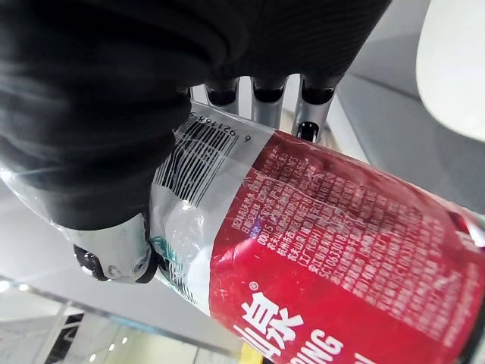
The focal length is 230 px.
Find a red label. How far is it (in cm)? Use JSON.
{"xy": [341, 265], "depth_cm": 6.7}
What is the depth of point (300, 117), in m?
0.13
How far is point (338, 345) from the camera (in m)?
0.07
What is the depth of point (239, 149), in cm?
7.9
